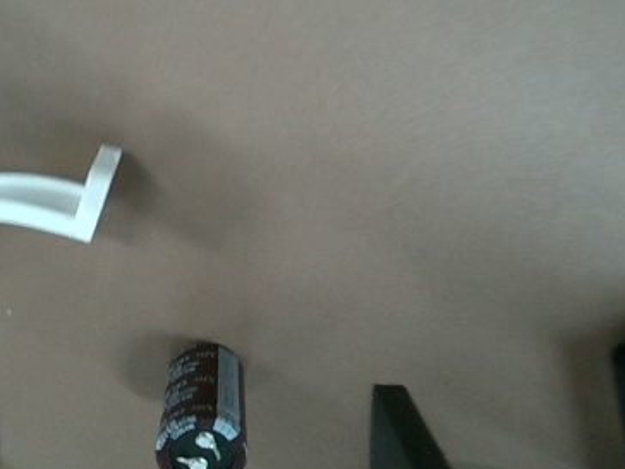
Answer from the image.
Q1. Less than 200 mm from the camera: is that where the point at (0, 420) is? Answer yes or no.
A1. No

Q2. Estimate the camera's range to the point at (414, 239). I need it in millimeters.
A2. About 247 mm

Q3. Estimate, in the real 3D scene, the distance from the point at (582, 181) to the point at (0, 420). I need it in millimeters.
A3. About 235 mm

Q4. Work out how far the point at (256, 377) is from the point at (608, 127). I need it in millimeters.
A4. About 154 mm

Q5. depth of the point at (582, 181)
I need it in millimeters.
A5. About 247 mm

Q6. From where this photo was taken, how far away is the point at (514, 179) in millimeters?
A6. About 243 mm

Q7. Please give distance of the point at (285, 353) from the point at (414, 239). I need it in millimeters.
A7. About 64 mm

